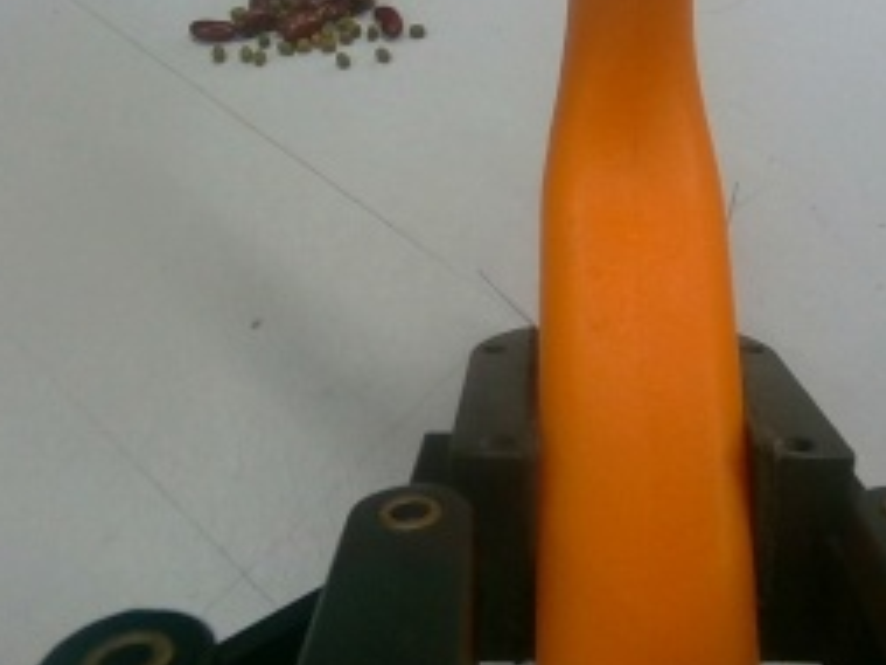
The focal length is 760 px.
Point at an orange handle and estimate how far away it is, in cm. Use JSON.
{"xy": [646, 645], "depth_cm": 7.4}
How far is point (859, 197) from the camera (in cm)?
23.1
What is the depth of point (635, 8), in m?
0.10
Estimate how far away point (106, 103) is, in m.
0.24
